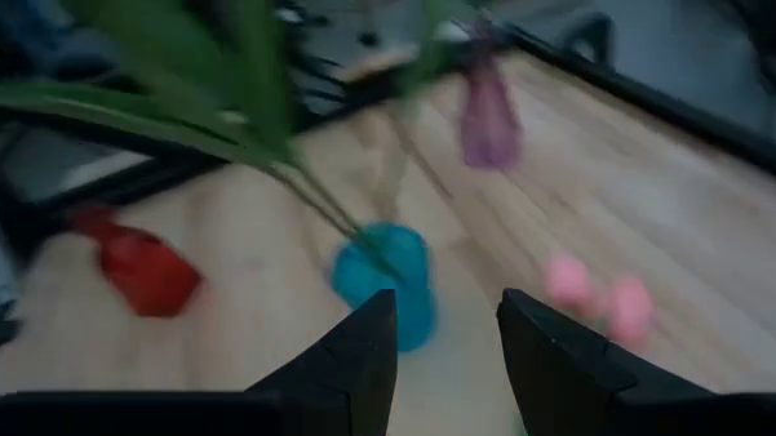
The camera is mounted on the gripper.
Which way would a fan aimed from the teal vase seen at (359, 277) at the red vase seen at (143, 268) push the air, right or left as seen by the camera? -> Left.
If you were moving the red vase seen at (143, 268) instead, would you move it left or right, as the camera sees it, to put it dead centre? -> Right.
